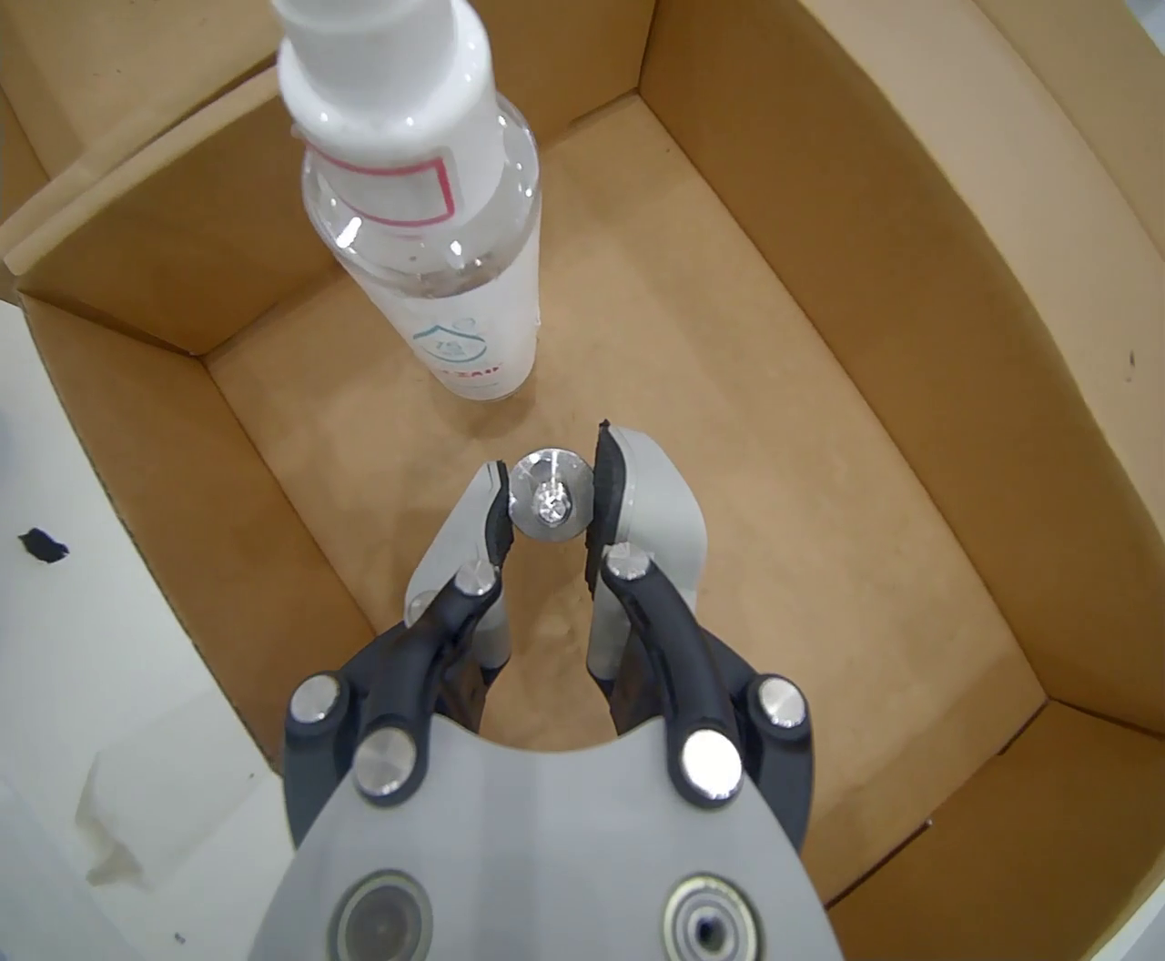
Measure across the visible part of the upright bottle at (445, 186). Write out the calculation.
Real size ≈ 3.9 cm
Endpoints: (307, 215), (540, 167)
Apparent size = √((540 - 307)² + (215 - 167)²) = 238 px
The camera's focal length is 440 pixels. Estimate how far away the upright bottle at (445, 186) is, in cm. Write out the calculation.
Depth = focal length × real size / apparent size = 440 × 3.9 / 238 = 7.2 cm
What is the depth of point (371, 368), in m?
0.158
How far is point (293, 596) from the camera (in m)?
0.127
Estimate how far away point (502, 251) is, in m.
0.074
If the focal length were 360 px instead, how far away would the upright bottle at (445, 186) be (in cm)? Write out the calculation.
Depth = focal length × real size / apparent size = 360 × 3.9 / 238 = 5.9 cm
